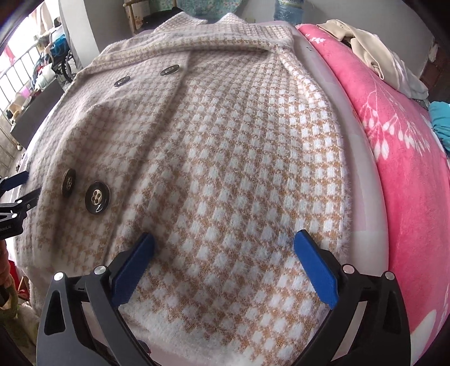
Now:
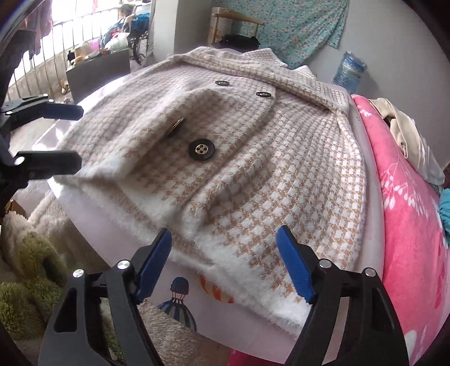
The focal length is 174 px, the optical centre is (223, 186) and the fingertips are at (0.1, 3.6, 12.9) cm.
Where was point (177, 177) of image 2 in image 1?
[85, 245]
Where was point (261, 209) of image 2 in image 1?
[182, 254]
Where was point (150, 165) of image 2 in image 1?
[64, 238]
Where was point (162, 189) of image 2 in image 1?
[78, 265]
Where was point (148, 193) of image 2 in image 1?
[71, 272]
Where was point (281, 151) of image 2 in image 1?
[196, 147]
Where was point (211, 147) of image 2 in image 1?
[105, 189]
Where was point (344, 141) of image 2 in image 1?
[297, 83]
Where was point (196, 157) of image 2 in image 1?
[94, 211]
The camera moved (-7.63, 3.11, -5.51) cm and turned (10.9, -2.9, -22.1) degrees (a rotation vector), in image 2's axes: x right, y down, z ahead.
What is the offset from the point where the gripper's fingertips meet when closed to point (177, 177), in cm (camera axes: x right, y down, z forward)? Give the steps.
In image 1: (85, 245)
Lens distortion: too large to triangulate
Depth ≈ 15.3 cm
Right of the camera ≈ -4.2 cm
Down from the camera ≈ -0.8 cm
From the fingertips = (right, down, depth) − fingertips = (-4.2, -0.8, 15.3) − (0.1, 3.6, 12.9) = (-4.3, -4.4, 2.4) cm
Between the fingers? no
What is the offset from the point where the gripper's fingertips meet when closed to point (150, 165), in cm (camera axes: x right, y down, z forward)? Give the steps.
In image 1: (64, 238)
Lens distortion: too large to triangulate
Depth ≈ 15.6 cm
Right of the camera ≈ -7.1 cm
Down from the camera ≈ -2.0 cm
From the fingertips = (right, down, depth) − fingertips = (-7.1, -2.0, 15.6) − (0.1, 3.6, 12.9) = (-7.2, -5.6, 2.7) cm
Between the fingers? no
